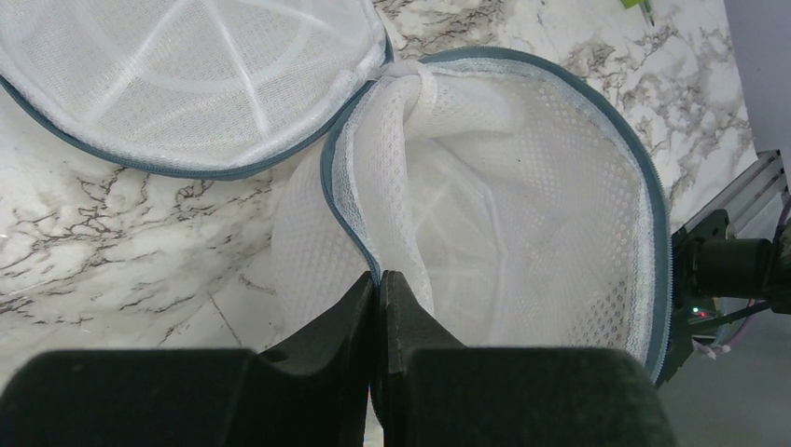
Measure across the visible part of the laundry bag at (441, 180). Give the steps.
Physical span: about 25.9 cm
Edge pixels: (47, 128), (666, 210)
Span in pixels = sqrt((666 - 47)^2 + (210 - 128)^2) = 624 px
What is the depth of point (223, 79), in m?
0.203
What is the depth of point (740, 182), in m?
0.536
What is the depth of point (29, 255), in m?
0.162
